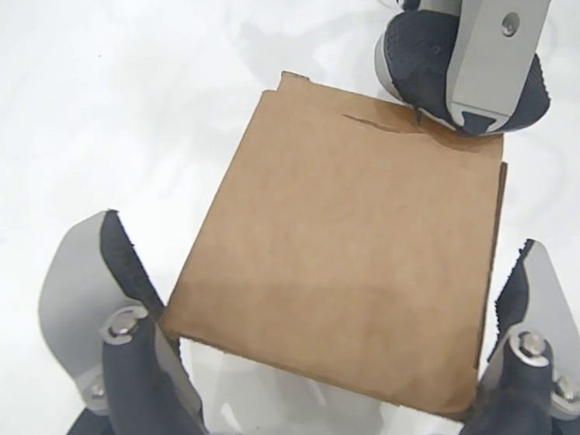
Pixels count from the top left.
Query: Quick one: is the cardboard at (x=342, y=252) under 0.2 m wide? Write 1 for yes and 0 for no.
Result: 1
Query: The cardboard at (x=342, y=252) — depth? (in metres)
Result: approx. 0.102 m
